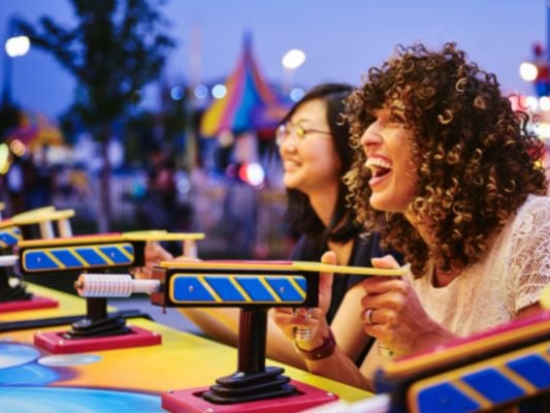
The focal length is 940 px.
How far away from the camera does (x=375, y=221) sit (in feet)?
8.46

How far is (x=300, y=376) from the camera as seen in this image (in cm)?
192

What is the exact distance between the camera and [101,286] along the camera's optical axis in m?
1.83

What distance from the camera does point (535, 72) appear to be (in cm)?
1280

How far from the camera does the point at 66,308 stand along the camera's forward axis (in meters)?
2.94

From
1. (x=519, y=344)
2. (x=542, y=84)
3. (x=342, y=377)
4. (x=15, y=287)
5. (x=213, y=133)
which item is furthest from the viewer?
(x=213, y=133)

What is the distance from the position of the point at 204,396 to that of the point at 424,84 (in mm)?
919

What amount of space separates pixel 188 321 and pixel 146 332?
1260 mm

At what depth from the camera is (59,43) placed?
55.9 feet

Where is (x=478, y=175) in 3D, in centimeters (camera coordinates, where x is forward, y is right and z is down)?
(209, 45, -7)

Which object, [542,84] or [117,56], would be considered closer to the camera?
[542,84]

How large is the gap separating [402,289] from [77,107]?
645 inches

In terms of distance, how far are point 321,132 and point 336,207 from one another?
254 mm

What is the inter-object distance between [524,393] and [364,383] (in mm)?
1215

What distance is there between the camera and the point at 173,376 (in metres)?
1.95

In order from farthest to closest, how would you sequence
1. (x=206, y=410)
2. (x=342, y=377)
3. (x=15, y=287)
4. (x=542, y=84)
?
(x=542, y=84), (x=15, y=287), (x=342, y=377), (x=206, y=410)

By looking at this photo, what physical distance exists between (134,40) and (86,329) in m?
15.5

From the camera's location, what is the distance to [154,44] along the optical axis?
17473mm

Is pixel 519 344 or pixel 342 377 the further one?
pixel 342 377

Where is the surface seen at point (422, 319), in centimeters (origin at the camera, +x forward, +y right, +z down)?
(178, 28, 21)

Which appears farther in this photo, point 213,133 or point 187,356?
point 213,133

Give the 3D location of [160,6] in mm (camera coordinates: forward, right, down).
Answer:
(17894, -2171, -3786)

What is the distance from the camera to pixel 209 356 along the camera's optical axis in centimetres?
215
